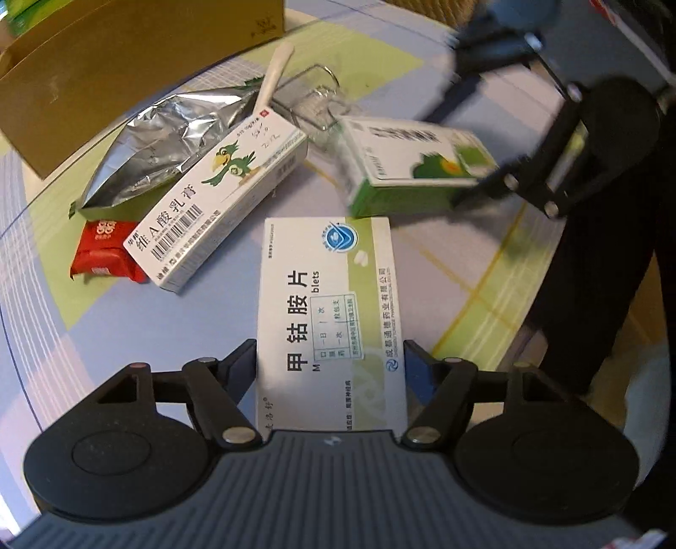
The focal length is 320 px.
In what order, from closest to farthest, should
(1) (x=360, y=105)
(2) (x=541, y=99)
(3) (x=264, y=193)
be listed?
1. (3) (x=264, y=193)
2. (1) (x=360, y=105)
3. (2) (x=541, y=99)

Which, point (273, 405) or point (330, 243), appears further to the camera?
point (330, 243)

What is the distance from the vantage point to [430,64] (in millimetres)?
302

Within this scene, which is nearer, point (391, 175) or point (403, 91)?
point (391, 175)

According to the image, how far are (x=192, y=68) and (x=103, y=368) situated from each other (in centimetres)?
29.4

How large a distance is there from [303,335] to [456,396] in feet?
0.27

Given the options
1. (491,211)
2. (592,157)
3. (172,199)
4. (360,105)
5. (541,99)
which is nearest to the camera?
(592,157)

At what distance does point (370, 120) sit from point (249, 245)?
0.11 meters

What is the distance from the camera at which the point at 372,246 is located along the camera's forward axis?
0.16 m

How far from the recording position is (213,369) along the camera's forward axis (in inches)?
3.96

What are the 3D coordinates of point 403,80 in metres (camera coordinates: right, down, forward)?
(0.072, -0.192, 0.282)

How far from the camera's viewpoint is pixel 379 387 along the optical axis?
0.13 metres

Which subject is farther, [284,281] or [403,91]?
[403,91]

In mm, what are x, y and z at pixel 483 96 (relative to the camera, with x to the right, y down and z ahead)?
(163, -186, 282)

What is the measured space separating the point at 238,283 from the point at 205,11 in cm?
26.9

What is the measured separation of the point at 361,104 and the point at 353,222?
15.4 centimetres

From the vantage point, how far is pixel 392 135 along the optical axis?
17.0 cm

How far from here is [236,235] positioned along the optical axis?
7.71 inches

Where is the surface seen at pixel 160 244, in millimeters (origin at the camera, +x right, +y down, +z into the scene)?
(-95, -12, 156)

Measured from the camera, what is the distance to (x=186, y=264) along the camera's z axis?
0.16 meters

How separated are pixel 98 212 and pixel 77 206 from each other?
2.2 centimetres

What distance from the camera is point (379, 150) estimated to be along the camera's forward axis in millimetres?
161

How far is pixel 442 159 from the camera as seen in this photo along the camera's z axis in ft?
0.56
